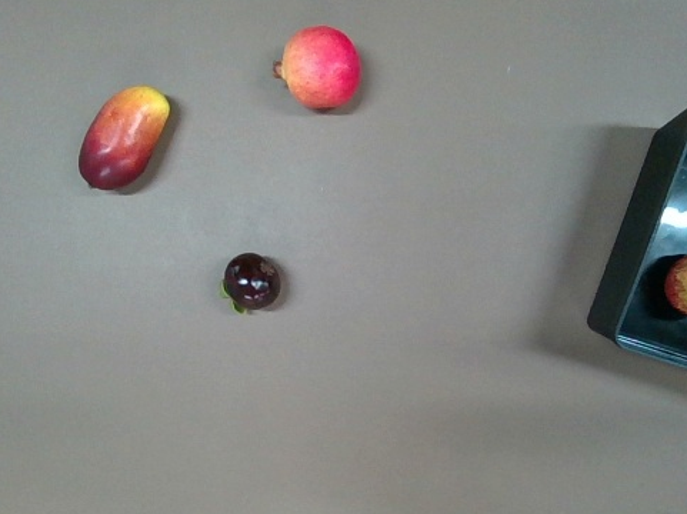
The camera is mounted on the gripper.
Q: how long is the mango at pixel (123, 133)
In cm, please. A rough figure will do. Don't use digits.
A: Twelve centimetres.
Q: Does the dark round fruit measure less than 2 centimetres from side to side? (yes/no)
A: No.
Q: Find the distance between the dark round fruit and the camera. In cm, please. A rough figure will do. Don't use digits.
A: Fifty-eight centimetres.
